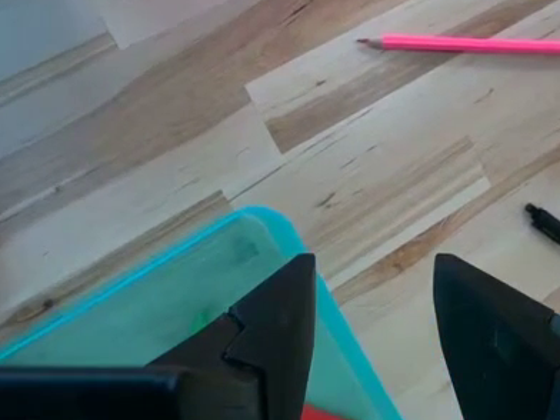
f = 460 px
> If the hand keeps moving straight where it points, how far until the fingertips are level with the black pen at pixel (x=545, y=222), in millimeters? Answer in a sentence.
In the pointing direction, the distance still to close between the jaws and the black pen at pixel (x=545, y=222) is 201 millimeters.
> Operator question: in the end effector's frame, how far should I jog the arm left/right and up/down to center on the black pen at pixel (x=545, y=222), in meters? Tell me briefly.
It's 0.132 meters right and 0.071 meters down.
